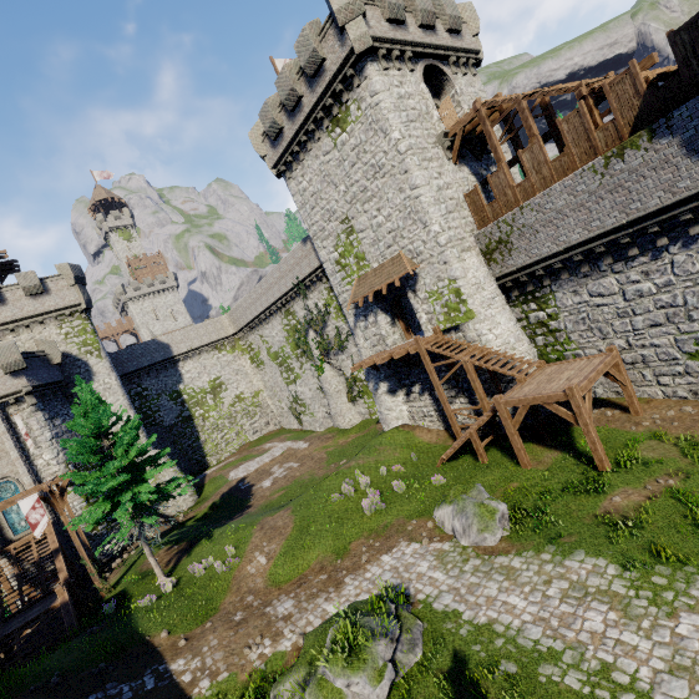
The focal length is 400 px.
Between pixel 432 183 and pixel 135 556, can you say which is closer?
pixel 432 183

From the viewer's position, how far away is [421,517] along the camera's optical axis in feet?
55.0

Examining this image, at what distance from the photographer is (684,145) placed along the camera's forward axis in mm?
13014

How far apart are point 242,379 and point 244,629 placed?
3697cm

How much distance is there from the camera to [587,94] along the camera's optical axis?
52.2ft

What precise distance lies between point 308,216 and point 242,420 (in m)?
28.4

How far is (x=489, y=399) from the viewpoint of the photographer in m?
21.1

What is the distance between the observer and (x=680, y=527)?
10.9 m

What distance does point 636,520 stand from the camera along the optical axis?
38.4 ft

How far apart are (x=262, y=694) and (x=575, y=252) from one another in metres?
19.5

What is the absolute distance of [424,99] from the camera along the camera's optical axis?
2194cm

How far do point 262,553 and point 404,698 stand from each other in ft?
35.1

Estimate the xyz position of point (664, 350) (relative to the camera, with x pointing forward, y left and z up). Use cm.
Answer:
(1626, -1238, -9)

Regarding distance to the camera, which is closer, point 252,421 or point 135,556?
point 135,556

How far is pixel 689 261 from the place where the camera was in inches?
569

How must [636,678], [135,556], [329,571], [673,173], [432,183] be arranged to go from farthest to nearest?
1. [135,556]
2. [432,183]
3. [329,571]
4. [673,173]
5. [636,678]

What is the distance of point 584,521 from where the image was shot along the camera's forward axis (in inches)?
492

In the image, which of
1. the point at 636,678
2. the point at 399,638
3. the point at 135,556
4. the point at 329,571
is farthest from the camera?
the point at 135,556

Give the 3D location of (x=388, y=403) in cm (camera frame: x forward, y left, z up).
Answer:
(2727, -258, -371)

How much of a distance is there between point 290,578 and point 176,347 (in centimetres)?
3491

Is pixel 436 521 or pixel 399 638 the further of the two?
pixel 436 521

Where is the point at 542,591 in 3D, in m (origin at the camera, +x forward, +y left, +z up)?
(10.62, -5.14, -6.49)

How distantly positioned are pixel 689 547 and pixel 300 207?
1008 inches
